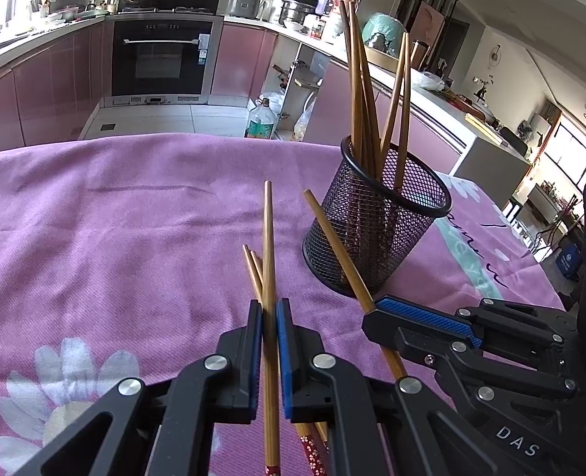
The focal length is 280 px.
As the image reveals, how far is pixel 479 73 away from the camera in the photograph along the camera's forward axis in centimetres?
332.8

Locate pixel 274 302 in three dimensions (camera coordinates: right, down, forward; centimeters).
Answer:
(-0.8, 3.0, 12.7)

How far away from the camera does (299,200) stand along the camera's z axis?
27.5 centimetres

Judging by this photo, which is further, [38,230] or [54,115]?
[54,115]

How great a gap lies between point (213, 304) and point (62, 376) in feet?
0.364

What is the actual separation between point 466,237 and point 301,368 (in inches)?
14.07

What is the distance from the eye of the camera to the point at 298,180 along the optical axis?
0.967 feet

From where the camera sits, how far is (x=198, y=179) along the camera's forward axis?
0.251 metres

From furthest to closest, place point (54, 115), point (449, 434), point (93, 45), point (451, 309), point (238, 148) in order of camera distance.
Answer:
point (93, 45) → point (54, 115) → point (238, 148) → point (451, 309) → point (449, 434)

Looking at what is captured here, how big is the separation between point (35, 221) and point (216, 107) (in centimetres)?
227.3

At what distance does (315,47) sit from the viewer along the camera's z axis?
118.0cm

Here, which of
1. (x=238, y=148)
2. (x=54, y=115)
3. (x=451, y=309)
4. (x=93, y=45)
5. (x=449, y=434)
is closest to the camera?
(x=449, y=434)

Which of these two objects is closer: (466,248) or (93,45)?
(466,248)

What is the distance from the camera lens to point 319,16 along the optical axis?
1474mm

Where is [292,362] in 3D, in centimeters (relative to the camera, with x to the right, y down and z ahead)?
(0.0, 3.9, 8.1)

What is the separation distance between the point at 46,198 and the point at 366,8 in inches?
75.97

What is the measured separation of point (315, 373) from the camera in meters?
0.077

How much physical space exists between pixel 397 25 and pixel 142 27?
1.735 m

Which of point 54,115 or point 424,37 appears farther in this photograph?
point 424,37

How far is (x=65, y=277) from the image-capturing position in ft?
0.471

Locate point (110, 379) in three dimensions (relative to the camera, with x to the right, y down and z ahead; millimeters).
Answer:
(-99, 80, 116)

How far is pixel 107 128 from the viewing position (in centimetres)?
151.0

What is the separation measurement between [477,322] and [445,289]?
0.150 m
